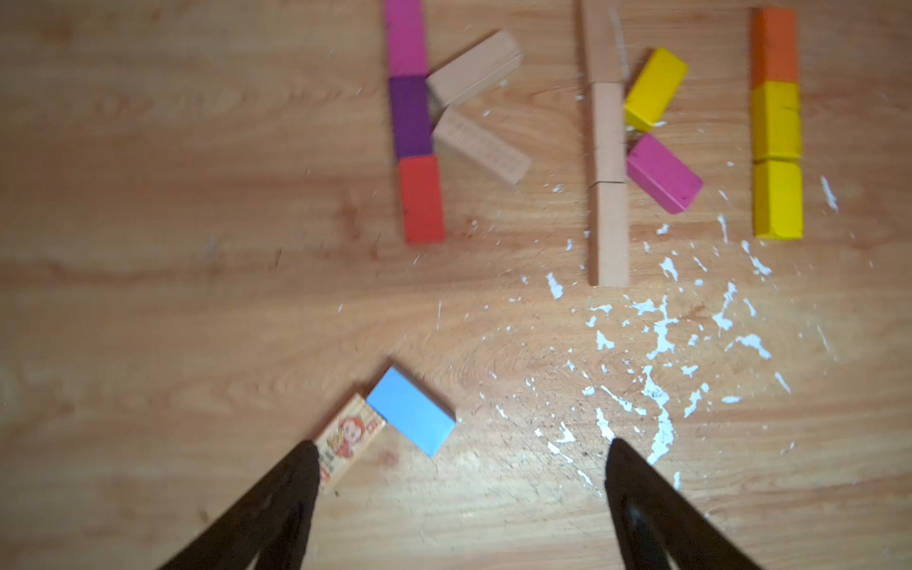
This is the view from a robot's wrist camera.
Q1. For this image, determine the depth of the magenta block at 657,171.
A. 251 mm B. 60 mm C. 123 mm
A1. A.

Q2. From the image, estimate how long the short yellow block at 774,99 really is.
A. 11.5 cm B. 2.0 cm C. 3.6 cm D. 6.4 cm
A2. D.

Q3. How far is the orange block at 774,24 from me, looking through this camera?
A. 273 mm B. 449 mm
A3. A.

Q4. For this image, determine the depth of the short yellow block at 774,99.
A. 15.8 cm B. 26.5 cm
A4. B.

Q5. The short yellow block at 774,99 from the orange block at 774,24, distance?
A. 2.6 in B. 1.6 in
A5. A.

